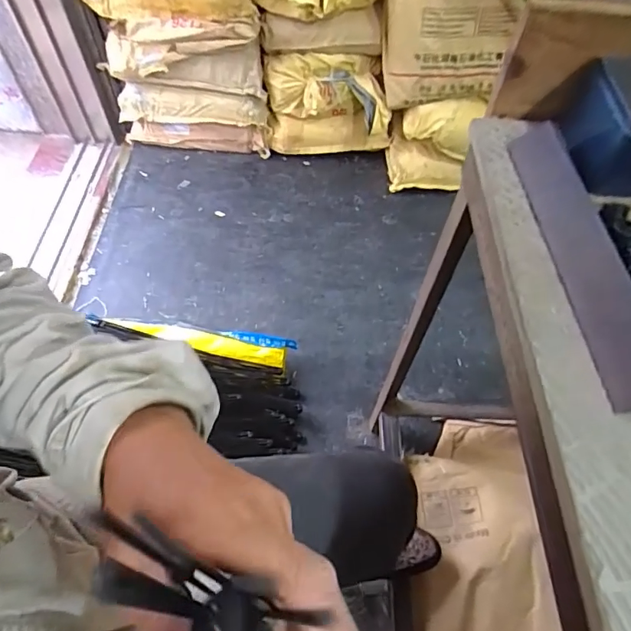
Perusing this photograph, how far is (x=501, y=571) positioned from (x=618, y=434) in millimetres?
681

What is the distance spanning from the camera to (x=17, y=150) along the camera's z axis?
5.840ft

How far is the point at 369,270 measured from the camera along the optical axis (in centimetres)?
140.8

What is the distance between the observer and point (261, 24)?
1.359m

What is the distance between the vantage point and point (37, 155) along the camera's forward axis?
5.612 feet

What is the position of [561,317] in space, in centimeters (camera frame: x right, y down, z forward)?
(16.2, 0.1, 30.2)

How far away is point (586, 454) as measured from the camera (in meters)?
0.257

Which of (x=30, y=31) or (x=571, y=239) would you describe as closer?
(x=571, y=239)

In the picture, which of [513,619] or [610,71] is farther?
[513,619]

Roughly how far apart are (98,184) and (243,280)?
0.688m

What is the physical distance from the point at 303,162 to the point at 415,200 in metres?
0.416

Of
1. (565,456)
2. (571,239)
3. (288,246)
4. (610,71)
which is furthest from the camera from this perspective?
(288,246)

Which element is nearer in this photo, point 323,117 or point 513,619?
point 513,619

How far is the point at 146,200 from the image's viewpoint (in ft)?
5.003

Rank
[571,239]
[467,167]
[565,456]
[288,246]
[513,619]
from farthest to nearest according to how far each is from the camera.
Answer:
[288,246]
[513,619]
[467,167]
[571,239]
[565,456]

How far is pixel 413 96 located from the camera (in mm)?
1352

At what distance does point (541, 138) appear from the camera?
0.378m

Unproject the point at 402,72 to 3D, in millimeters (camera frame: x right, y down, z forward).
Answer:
(250, -699, 1322)

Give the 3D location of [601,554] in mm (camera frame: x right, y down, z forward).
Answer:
(141, 118, 227)

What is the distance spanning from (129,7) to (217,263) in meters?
0.762

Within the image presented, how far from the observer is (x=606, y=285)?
303 millimetres

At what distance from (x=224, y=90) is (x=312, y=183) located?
0.392 metres

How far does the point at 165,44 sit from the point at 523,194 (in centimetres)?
133.3
